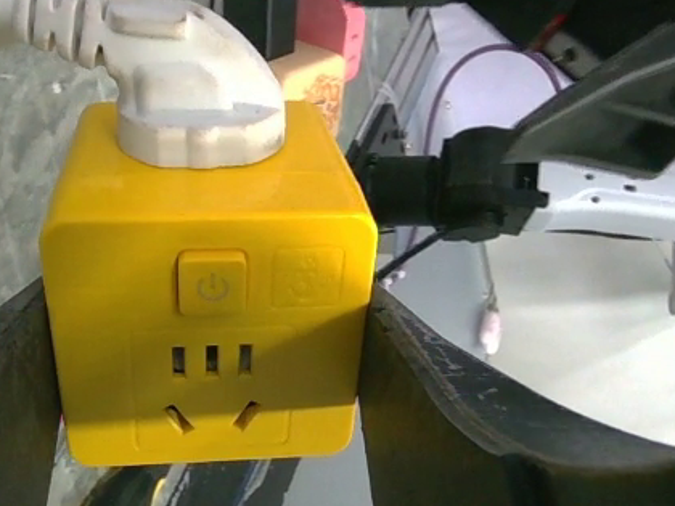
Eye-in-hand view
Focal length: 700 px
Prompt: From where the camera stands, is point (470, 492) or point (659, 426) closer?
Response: point (470, 492)

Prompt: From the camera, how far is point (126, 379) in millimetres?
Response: ~127mm

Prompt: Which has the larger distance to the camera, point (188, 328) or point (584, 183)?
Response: point (584, 183)

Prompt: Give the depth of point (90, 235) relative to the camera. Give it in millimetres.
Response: ~112mm

